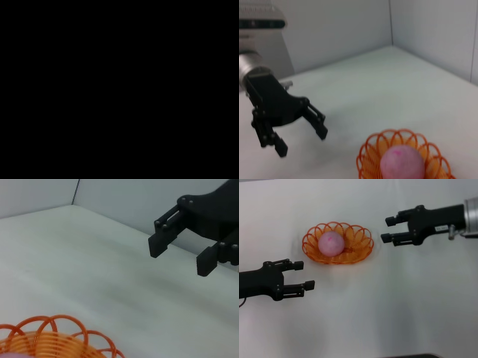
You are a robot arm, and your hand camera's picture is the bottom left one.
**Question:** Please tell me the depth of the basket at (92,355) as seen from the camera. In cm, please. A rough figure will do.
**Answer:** The camera is 36 centimetres from the basket at (92,355).

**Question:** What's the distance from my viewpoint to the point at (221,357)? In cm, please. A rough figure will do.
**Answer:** Somewhere near 48 centimetres.

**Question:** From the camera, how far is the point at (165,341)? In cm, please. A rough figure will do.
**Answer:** That's 48 centimetres.

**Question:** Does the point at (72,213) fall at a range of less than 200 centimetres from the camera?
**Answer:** yes

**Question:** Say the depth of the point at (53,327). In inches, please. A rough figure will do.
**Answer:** Maybe 14 inches.

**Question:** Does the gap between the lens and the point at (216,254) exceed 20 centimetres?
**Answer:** yes

